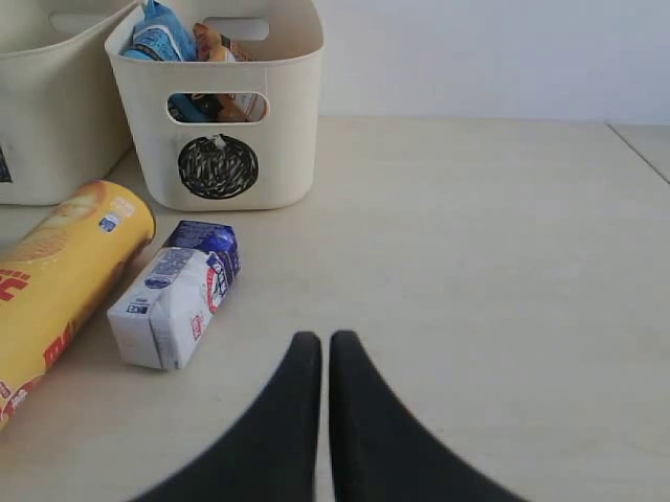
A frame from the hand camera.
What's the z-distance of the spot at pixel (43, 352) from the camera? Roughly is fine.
approx. 30 cm
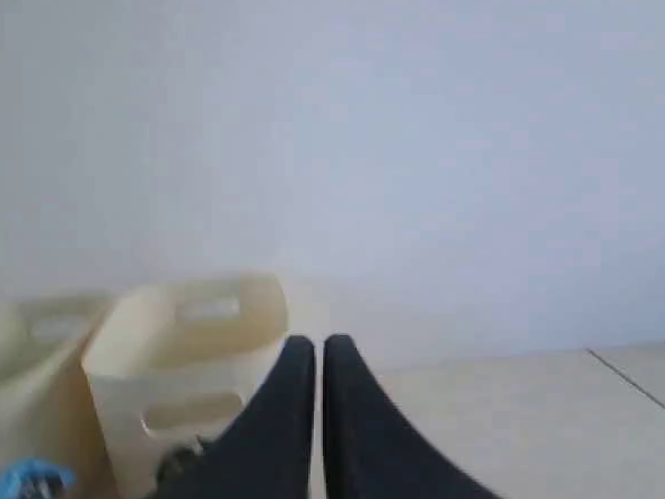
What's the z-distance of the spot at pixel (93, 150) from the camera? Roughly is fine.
approx. 61 cm
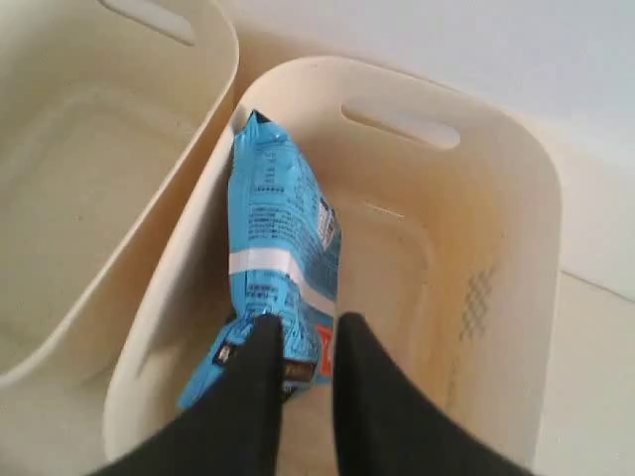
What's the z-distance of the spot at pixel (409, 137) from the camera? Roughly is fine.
approx. 31 cm
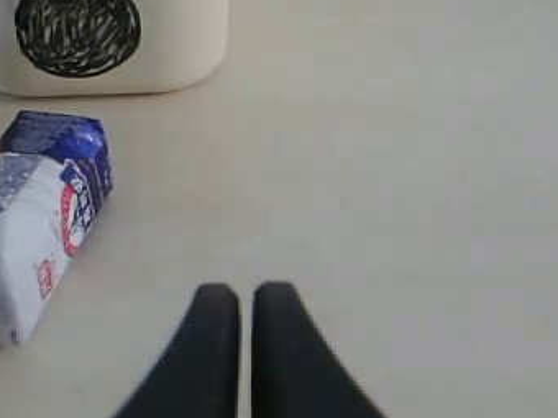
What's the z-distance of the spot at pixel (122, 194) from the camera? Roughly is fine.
approx. 41 cm
